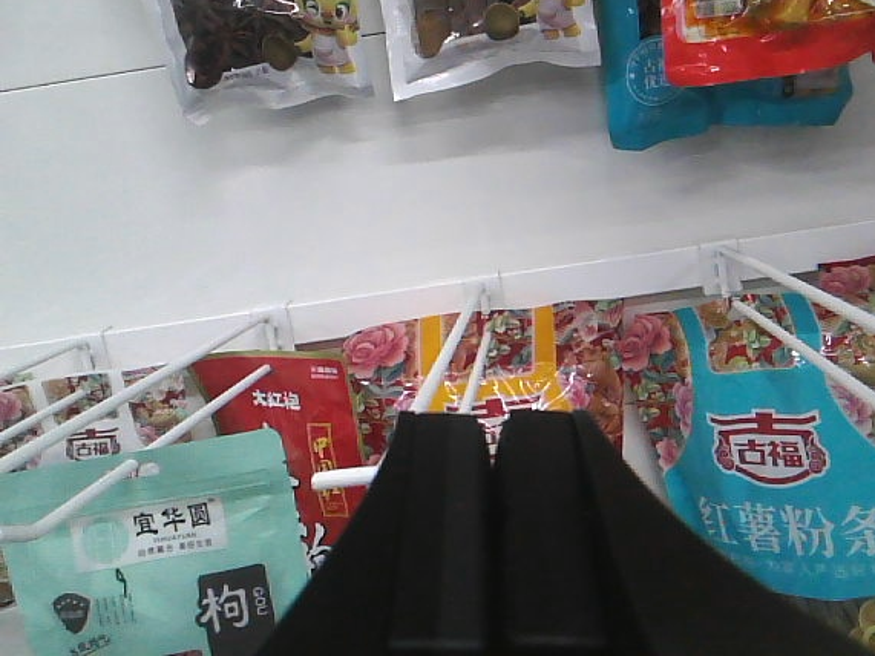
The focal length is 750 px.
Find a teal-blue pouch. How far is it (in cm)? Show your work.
Location: (186, 563)
Edge pixels: (15, 583), (297, 535)
Size in the image = √((297 - 15)² + (583 - 535)²) = 286 px
Actual size ≈ 13.3 cm
Distance = focal length × actual size / size in the image = 750 × 13.3 / 286 = 34.9 cm
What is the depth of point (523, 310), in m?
0.515
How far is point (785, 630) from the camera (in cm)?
6.4
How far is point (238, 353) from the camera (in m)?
0.534
